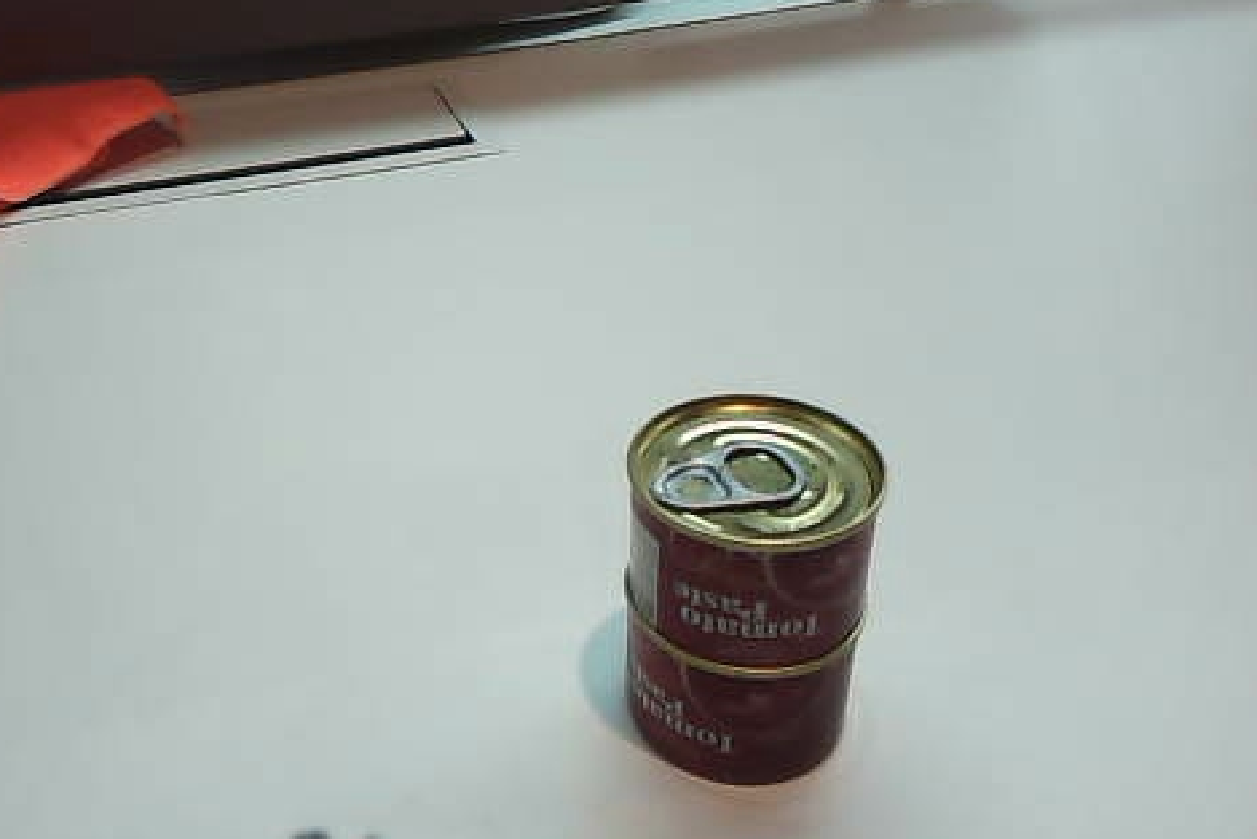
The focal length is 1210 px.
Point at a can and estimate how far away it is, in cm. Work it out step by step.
Location: (759, 491)
Opposite edges: (749, 781), (757, 395)
Apparent size = sqrt((757 - 749)^2 + (781 - 395)^2) = 386 px
Real size: about 8.9 cm
Distance = focal length * real size / apparent size = 1210 * 8.9 / 386 = 27.9 cm
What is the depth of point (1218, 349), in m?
0.427
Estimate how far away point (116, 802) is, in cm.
28.9
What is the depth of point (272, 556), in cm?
36.2
